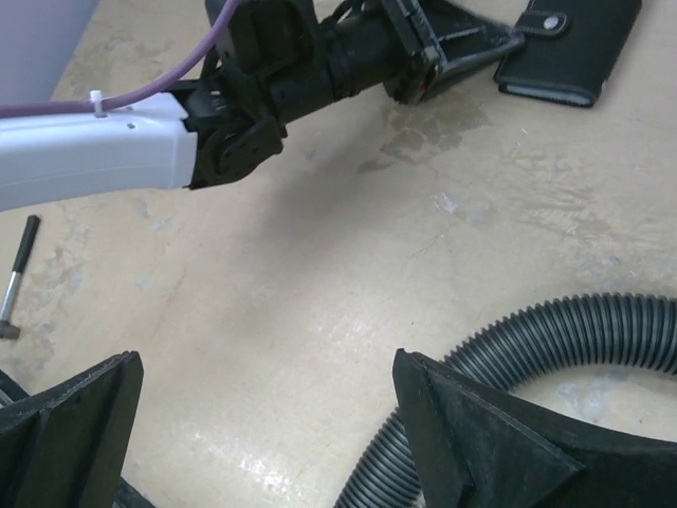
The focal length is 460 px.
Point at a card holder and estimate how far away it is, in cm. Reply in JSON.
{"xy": [574, 31], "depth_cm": 35.7}
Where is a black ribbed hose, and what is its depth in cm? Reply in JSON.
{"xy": [637, 330], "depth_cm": 27.0}
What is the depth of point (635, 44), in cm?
34.9
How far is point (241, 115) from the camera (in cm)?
33.3
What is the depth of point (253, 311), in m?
0.440
